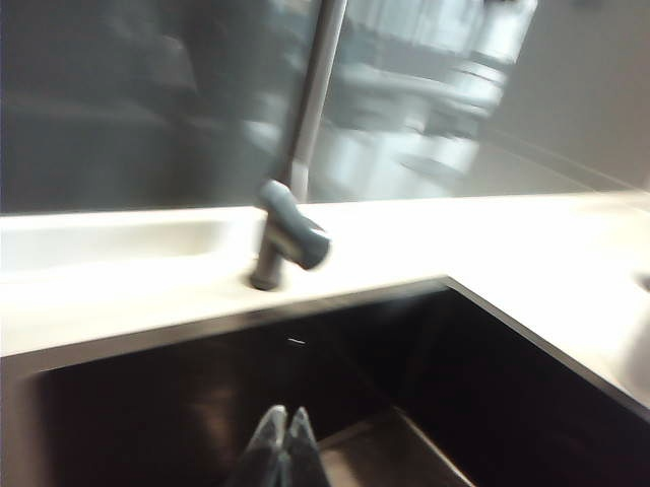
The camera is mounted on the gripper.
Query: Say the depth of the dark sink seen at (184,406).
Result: 40.4 centimeters.
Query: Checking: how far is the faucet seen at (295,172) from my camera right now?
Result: 45.0 centimeters.
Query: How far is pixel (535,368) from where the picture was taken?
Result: 50.8 centimeters.
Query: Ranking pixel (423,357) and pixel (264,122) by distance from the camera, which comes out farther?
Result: Pixel (423,357).
